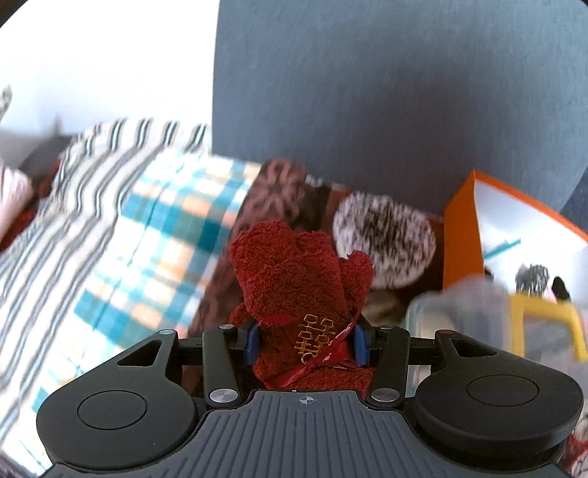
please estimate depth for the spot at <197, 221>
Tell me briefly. Estimated at 359 mm.
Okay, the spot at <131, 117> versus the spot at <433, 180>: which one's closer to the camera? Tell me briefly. It's the spot at <433, 180>.
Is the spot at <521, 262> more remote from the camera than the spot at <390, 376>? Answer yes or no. yes
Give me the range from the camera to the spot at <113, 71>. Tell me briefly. That's 355 mm.
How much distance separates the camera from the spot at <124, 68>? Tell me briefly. It's about 351 mm away.
